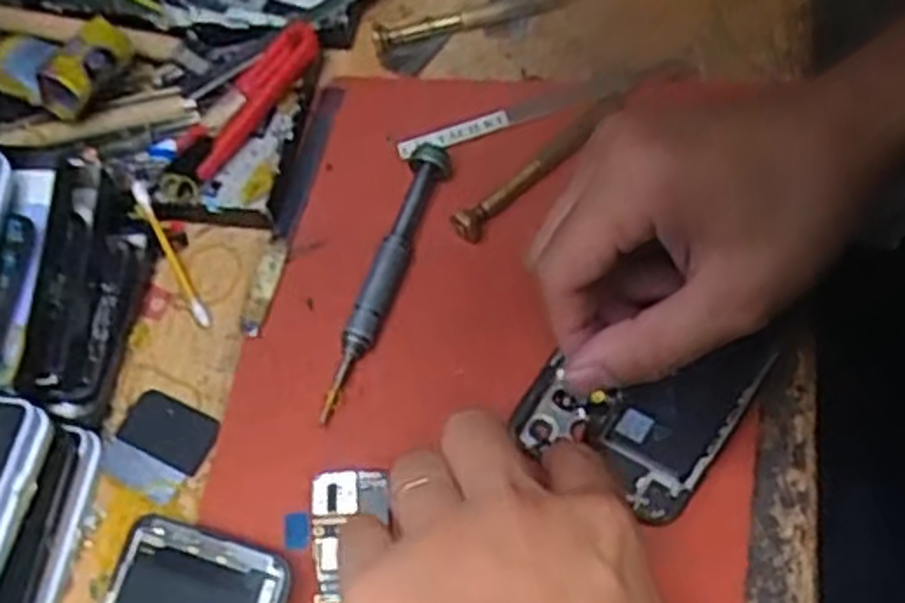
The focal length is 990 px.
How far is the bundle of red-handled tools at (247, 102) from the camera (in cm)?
45.2
